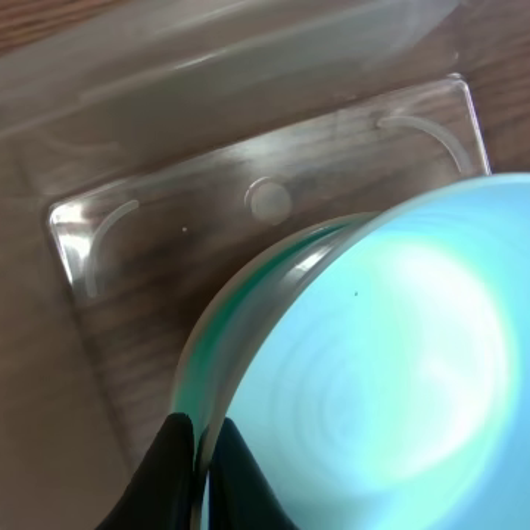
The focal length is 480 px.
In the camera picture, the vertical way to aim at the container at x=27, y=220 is up.
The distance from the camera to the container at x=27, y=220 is 7 inches.
